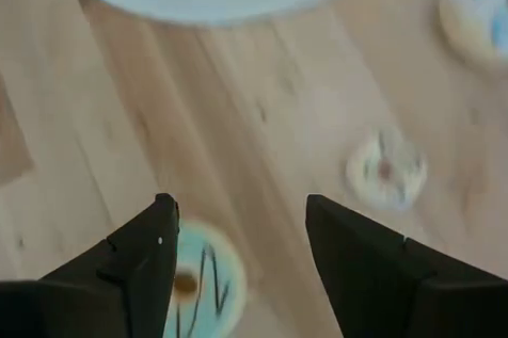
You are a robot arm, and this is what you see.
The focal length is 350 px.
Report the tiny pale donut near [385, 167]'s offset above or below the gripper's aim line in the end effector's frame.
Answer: Move the gripper 3.4 cm down.
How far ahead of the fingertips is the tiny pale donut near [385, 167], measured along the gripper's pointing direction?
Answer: Approximately 10.7 cm.
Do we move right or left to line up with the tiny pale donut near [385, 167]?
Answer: Going by the photo, right.
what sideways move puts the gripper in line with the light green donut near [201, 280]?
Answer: About 1.6 cm left, I think.
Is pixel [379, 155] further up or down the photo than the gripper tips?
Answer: Pixel [379, 155] is further up in the photo.
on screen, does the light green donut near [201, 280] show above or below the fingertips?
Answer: In the photo, the light green donut near [201, 280] is below the fingertips.
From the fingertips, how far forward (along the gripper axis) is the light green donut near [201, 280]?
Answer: 8.0 cm along the approach axis.
